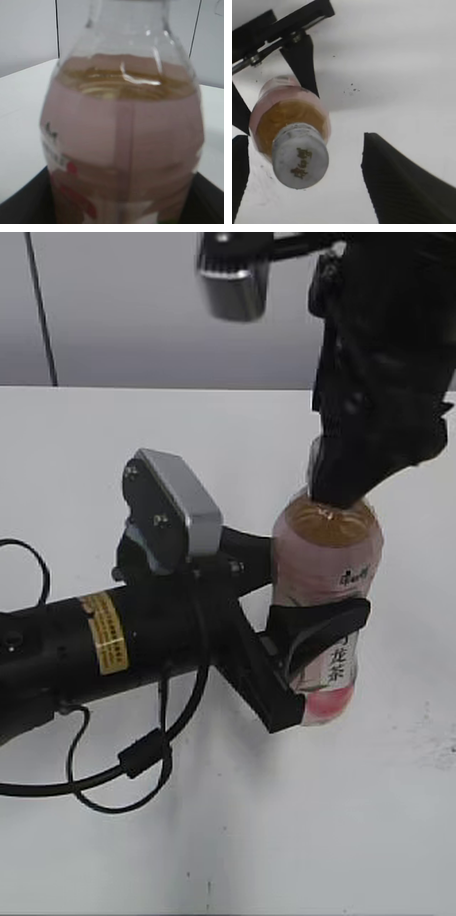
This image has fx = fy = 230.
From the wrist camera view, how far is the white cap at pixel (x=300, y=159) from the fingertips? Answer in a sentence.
The separation between the fingertips and the white cap at pixel (x=300, y=159) measures 6 millimeters.
